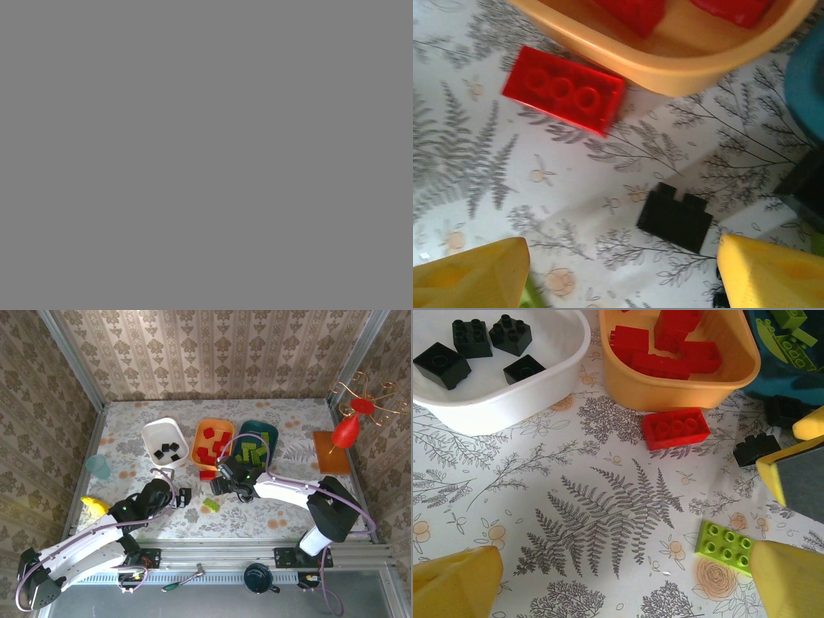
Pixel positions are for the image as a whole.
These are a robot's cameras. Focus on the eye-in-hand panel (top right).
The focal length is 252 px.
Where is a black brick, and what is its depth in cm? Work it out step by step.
Pixel: (675, 218)
Edge pixels: (645, 203), (708, 229)
Span in pixels = √((708 - 645)² + (229 - 203)²) = 68 px
Physical span ≈ 3.1 cm
Depth = focal length × physical span / span in pixels = 252 × 3.1 / 68 = 11.5 cm
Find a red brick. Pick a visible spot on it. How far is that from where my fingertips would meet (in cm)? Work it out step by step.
Where the fingertips would meet: at (623, 249), depth ≈ 9.3 cm
Red brick: at (563, 90), depth ≈ 14.1 cm
Ahead = object depth - fingertip depth = 14.1 - 9.3 = 4.8 cm
Right of the fingertips ≈ -3.3 cm
Down from the fingertips ≈ -7.1 cm
Straight-line distance = √(ahead² + right² + down²) = √(4.8² + (-3.3)² + (-7.1)²) = 9.2 cm
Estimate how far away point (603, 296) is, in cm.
14.5
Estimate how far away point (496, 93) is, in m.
0.167
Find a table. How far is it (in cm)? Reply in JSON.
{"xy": [622, 275], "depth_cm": 14.5}
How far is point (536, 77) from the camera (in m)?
0.143
